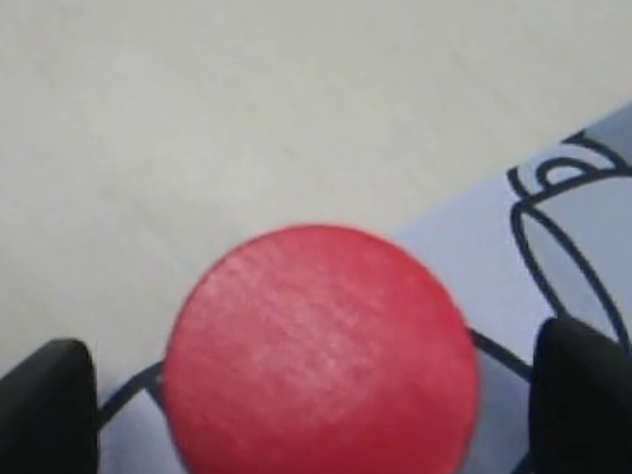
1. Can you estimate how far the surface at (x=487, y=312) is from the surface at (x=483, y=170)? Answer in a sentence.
It comes to 0.026m.
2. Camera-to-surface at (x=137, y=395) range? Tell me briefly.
Roughly 0.145m.
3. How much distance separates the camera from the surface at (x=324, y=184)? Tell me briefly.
Depth: 0.154m.
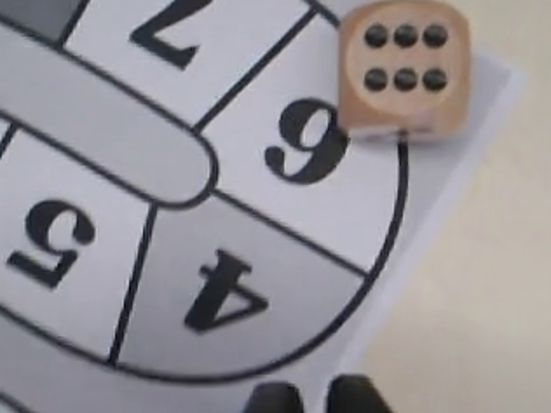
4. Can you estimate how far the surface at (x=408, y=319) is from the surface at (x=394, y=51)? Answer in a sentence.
It comes to 0.069m.
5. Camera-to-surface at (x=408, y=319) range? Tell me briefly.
Roughly 0.218m.
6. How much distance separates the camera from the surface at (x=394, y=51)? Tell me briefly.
Depth: 0.192m.
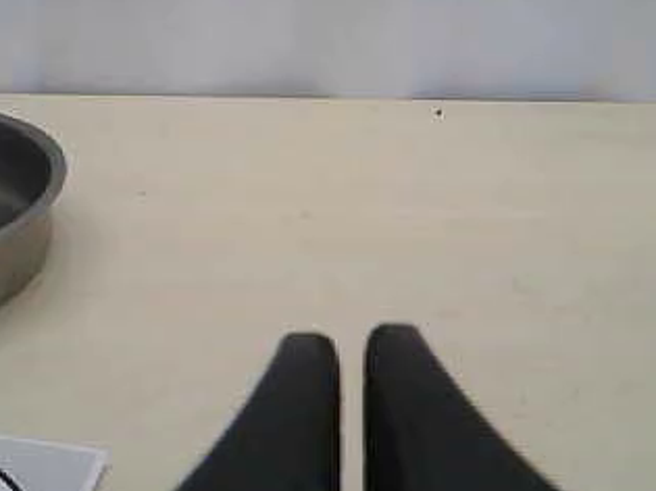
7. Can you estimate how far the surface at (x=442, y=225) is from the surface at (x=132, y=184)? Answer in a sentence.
It comes to 0.182m.
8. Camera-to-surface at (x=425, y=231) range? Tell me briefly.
Roughly 0.566m.
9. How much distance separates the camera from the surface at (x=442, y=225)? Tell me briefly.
Depth: 0.571m.
